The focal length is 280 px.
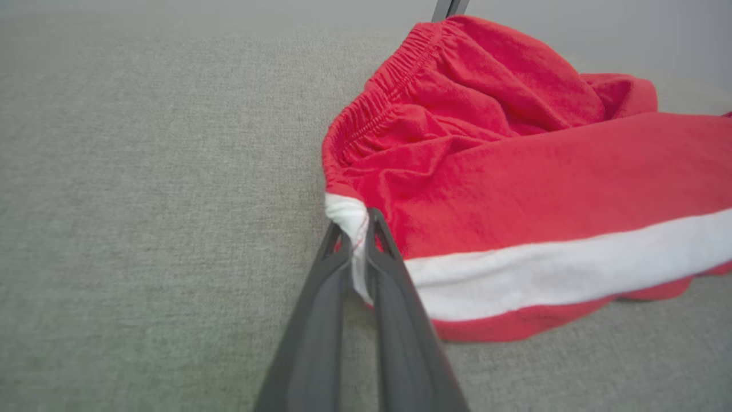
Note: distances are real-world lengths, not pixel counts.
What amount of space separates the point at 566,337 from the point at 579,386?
0.060ft

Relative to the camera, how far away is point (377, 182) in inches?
4.59

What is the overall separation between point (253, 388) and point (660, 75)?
54.9cm

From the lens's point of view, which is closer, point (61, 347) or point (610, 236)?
point (61, 347)

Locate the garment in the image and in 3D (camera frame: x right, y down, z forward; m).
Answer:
(514, 171), at (0.067, -0.012, 0.125)

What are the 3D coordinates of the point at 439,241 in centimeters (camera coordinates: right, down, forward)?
(2.8, 1.6, 10.7)

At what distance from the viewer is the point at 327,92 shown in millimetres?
192

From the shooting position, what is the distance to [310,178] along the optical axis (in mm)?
144

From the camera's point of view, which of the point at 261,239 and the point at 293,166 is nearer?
the point at 261,239

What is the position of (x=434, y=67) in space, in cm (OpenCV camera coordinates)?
(4.2, -7.9, 16.8)

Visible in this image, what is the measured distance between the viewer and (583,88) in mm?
174

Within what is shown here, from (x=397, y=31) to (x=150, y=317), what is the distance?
31.6 cm

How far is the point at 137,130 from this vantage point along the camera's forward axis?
0.15m

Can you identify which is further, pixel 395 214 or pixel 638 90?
pixel 638 90

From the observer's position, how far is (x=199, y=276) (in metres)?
0.11

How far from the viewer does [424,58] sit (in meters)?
0.17

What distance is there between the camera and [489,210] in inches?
4.52

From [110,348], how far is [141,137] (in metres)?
0.11
